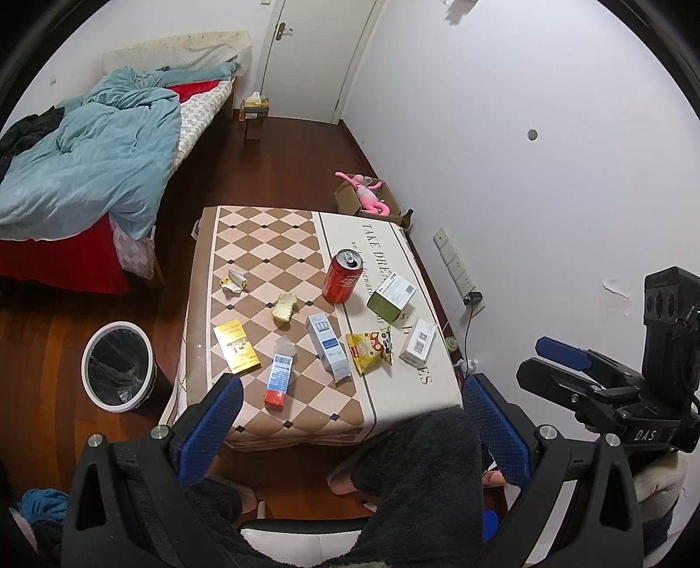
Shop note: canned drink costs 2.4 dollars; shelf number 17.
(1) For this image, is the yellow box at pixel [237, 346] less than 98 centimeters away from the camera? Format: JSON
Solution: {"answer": true}
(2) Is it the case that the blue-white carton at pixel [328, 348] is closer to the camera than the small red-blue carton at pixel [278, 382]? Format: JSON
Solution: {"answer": false}
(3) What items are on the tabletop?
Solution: A red can, several small boxes, a yellow snack packet and some crumpled wrappers.
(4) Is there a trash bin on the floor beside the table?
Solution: Yes, a bin with a white rim and a dark liner stands to the left of the table.
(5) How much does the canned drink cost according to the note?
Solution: The canned drink costs 2.4 dollars.
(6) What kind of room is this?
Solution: It looks like a bedroom with a bed, white walls and a dark wooden floor.
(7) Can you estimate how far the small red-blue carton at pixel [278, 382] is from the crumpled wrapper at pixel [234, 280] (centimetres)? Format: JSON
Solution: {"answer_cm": 25.5}
